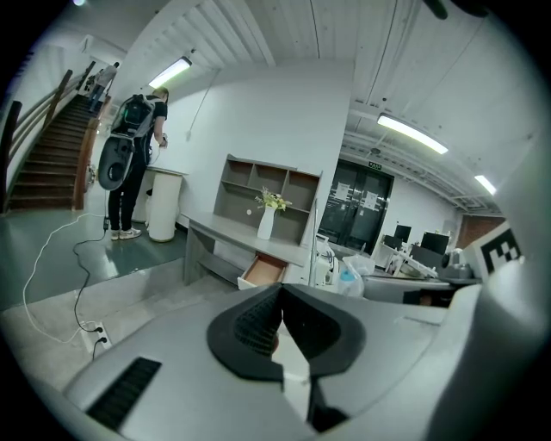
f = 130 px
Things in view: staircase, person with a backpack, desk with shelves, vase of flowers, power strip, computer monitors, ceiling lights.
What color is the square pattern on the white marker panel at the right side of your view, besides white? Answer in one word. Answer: Black
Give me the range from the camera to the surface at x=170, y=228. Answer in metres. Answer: around 1.19 m
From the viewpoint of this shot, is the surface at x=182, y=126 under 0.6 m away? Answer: no
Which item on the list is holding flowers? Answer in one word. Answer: Vase
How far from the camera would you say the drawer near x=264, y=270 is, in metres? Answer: around 0.76 m
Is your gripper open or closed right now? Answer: At least partly open
